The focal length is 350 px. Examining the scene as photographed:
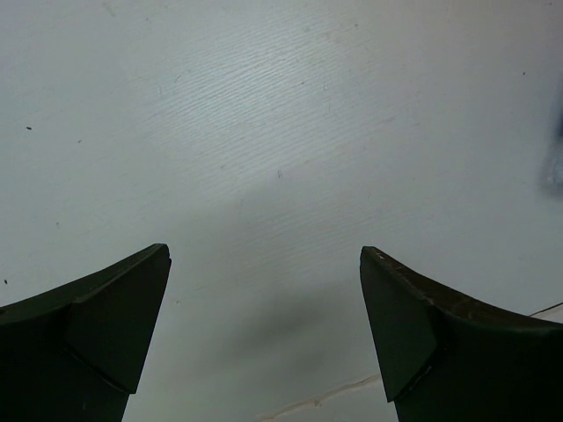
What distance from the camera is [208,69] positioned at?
28.5cm

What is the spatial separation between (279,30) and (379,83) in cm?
9.4

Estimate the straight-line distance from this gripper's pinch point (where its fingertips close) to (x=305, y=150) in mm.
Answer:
161

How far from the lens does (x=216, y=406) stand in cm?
31.2

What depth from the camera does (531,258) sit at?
11.81 inches

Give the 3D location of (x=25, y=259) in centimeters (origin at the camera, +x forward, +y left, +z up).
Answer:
(29.9, 21.8, -4.0)

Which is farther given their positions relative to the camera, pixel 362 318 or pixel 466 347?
pixel 362 318

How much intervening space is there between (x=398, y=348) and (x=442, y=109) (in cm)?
24.9

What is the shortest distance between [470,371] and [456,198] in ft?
0.864

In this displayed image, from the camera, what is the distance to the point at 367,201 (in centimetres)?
29.5

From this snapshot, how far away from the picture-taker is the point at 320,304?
303mm

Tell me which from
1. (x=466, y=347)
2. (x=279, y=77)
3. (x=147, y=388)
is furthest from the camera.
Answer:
(x=147, y=388)

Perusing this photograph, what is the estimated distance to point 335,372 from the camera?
1.013ft

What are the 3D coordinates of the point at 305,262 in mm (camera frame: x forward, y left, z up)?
(300, -27, -42)

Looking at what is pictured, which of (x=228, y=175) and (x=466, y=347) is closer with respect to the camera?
(x=466, y=347)

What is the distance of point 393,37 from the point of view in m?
0.284

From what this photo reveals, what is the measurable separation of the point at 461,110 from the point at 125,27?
28.8cm

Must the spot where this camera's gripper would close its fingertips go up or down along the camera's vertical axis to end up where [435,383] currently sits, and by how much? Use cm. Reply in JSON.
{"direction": "down", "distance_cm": 2.3}

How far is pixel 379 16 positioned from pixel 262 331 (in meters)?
0.285

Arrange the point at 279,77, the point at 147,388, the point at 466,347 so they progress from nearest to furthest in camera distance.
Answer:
the point at 466,347 < the point at 279,77 < the point at 147,388

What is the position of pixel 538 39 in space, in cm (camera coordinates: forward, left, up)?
(28.4, -21.9, 14.6)

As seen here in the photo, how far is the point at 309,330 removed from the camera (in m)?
0.305

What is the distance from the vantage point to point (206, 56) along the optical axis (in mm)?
284

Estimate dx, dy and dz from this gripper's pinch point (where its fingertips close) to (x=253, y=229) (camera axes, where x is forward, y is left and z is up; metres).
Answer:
(0.147, 0.013, 0.003)

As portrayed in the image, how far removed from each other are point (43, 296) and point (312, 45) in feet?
0.883

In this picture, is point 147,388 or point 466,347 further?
point 147,388

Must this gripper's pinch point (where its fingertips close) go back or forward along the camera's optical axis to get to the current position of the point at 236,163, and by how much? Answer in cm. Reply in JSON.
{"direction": "forward", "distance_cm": 14.2}
